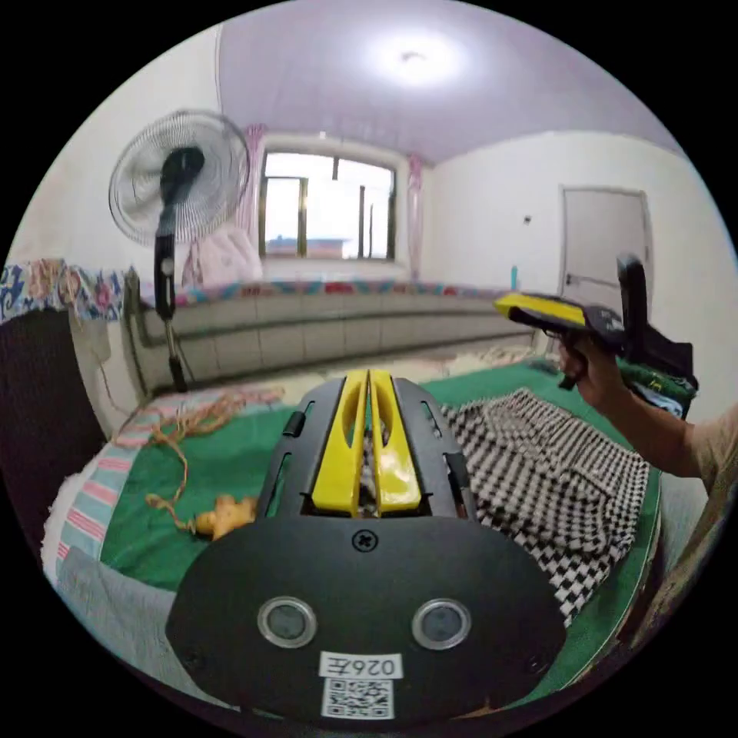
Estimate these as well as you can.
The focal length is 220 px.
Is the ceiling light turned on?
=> Yes, it is on.
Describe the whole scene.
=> A gripper with yellow jaws points into a room with pale walls, a window with pink curtains, a standing fan and a closed door. Below it is a green covered surface with a black and white checkered cloth on the right and a tan cord on the left. At the right, a person's arm holds another yellow and black device.
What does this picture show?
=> A fisheye view of a room where a yellow and black gripper is held over a bed-like surface with a green cover and a checkered cloth.
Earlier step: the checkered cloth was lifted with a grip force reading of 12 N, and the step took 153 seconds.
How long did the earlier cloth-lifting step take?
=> 153 seconds
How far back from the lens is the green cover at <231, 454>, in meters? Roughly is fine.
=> 0.3m
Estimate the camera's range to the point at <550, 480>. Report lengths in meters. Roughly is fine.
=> 0.3m
